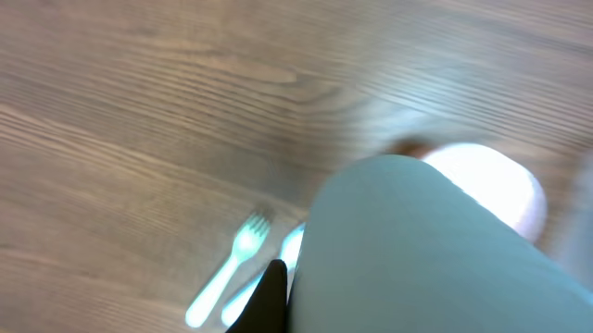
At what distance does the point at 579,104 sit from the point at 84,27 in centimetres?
45.7

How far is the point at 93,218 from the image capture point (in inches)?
12.99

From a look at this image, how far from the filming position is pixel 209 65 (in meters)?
0.284

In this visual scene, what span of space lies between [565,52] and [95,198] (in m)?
0.467

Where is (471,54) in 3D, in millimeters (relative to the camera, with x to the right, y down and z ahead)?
(148, -97, 255)

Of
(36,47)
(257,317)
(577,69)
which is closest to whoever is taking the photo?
(257,317)

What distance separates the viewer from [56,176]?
32.5 cm

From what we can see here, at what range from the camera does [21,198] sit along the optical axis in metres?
0.336

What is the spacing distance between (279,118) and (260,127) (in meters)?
0.020

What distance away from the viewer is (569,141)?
0.849ft

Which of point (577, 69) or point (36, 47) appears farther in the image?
point (36, 47)

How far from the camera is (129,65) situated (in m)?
0.293

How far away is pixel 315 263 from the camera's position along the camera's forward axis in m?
0.082

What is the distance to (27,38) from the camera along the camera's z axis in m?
0.300

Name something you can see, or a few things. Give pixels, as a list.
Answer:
- blue cup (435, 254)
- white cup (497, 180)

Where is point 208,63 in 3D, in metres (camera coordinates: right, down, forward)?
(-0.084, -0.099, 0.284)

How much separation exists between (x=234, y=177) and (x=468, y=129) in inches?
8.75

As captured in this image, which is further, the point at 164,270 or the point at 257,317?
the point at 164,270
